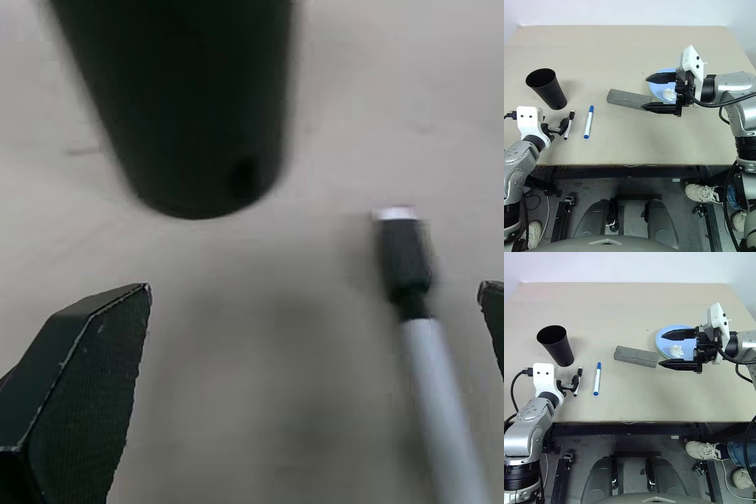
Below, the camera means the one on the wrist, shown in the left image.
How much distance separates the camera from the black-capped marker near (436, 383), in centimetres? 11.0
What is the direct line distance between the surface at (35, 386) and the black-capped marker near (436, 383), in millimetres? 86
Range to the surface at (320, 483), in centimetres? 10.5
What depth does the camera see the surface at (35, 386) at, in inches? 2.5
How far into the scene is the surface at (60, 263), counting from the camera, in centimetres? 14.8
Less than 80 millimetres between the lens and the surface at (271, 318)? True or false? False
